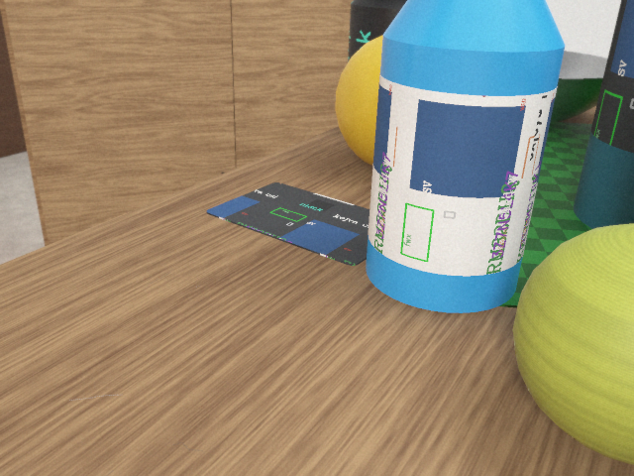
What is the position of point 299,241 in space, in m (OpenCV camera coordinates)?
(-0.008, 0.002, 0.257)

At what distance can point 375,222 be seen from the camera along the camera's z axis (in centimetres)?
21.6

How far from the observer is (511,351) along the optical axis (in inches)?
7.52

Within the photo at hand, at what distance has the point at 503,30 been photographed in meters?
0.172

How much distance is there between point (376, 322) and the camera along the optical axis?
204mm

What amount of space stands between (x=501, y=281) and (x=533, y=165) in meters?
0.042

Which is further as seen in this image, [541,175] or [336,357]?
[541,175]

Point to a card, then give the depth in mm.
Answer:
(302, 220), 278 mm

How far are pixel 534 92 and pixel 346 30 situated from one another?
117.8cm

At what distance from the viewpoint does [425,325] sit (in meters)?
0.203

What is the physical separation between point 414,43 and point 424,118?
23 millimetres

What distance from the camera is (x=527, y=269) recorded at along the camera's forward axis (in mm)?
240

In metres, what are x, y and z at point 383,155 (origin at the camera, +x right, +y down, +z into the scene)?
(0.023, -0.028, 0.203)

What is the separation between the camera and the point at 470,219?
19.3 centimetres

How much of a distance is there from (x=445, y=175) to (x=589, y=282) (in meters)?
0.066

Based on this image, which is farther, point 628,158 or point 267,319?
point 628,158

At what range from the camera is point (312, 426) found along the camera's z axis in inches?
6.22

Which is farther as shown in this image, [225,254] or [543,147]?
[225,254]
